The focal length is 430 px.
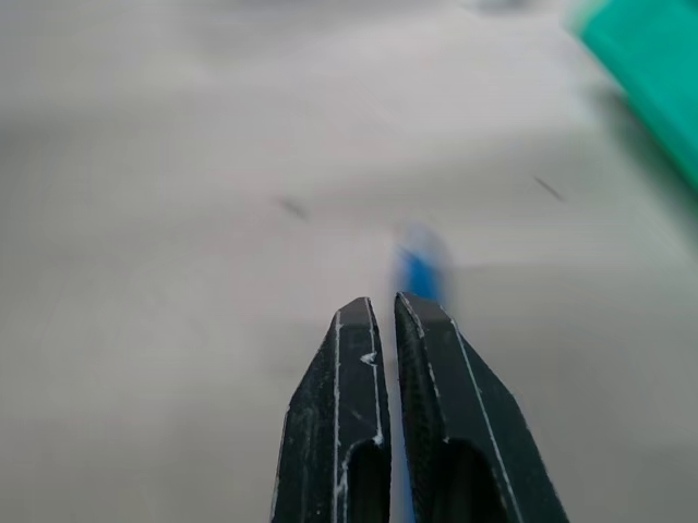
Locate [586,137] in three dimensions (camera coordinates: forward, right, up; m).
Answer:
(0.154, 0.088, 0.045)

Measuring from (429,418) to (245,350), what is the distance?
0.215 ft

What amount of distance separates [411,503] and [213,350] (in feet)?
0.211

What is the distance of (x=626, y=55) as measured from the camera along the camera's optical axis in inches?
5.46

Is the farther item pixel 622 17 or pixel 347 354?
pixel 622 17

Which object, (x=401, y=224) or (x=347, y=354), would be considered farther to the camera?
(x=401, y=224)

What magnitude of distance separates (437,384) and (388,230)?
76 mm

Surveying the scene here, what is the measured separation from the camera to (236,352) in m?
0.116

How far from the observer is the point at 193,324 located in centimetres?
12.2

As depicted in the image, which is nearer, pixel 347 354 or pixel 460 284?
pixel 347 354

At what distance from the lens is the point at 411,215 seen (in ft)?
0.454

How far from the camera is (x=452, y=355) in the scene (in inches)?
2.77

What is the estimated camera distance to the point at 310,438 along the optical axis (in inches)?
2.38

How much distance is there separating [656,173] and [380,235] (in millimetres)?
98

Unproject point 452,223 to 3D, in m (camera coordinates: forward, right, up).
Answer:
(0.136, 0.034, 0.012)

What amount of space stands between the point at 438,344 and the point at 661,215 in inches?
4.35

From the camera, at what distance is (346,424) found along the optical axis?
0.060 m

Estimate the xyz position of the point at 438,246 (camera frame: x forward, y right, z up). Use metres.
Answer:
(0.131, 0.029, 0.004)

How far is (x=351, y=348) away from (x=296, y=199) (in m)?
0.081

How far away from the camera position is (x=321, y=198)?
0.144 m

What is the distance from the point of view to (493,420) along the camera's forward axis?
0.201 feet
